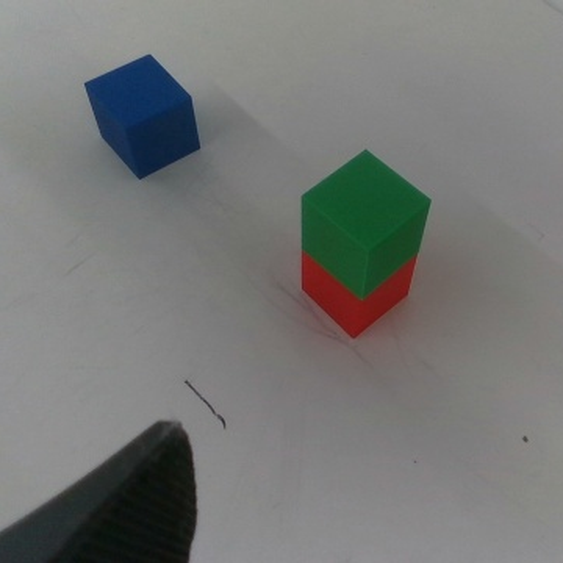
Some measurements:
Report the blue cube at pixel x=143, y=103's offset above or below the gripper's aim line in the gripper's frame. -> Shift 0.7 in up to line up.
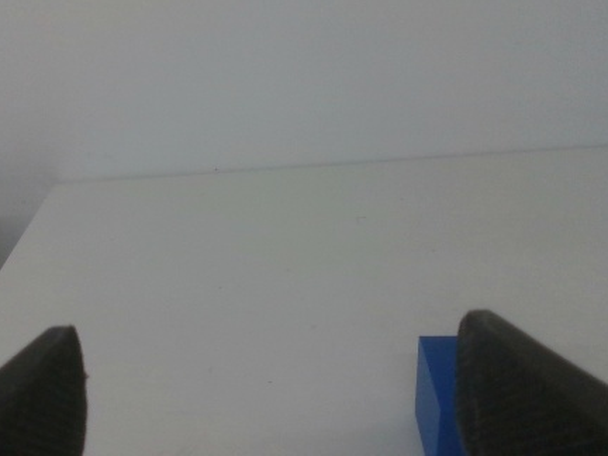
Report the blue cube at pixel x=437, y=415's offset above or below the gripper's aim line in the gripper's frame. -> Shift 4.7 in down to line up.
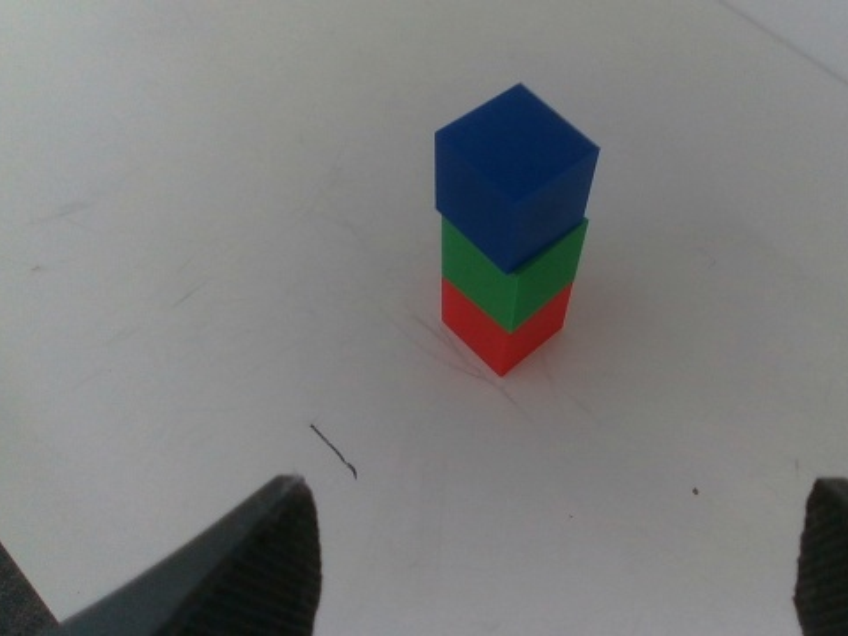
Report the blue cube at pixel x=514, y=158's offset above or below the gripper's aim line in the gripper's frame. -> Shift 0.7 in up to line up.
